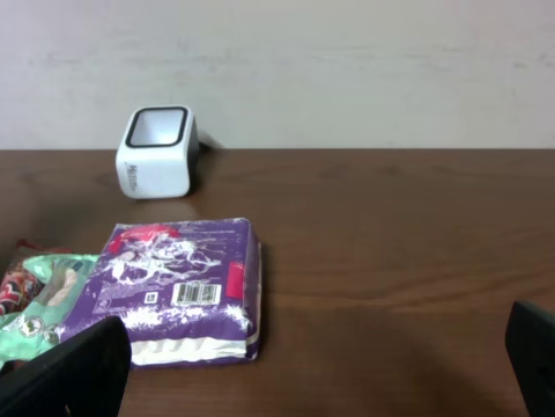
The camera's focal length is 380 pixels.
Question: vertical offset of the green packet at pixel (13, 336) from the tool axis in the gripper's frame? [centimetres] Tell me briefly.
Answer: Go 11.0 cm down.

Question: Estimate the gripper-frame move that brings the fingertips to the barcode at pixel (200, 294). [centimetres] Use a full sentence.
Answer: Move the gripper 7.4 cm to the left, 8.9 cm down and 13.4 cm forward.

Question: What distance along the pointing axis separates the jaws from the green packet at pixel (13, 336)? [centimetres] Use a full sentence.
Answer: The fingertips would come level with the green packet at pixel (13, 336) after a forward move of 11.6 cm.

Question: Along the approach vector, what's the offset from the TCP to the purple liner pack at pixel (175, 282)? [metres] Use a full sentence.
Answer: Moving straight along its axis, the tool tip reaches the level of the purple liner pack at pixel (175, 282) after 0.145 m.

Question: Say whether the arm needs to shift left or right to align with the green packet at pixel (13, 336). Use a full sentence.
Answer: The green packet at pixel (13, 336) is positioned to the gripper's left.

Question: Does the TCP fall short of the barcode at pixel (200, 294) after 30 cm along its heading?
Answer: No.

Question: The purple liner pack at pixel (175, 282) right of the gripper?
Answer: No.

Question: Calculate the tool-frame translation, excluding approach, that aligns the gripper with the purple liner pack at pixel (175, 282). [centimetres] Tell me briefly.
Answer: Shift 9.5 cm to the left and 8.6 cm down.

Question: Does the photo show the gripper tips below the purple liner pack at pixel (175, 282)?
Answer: Yes.

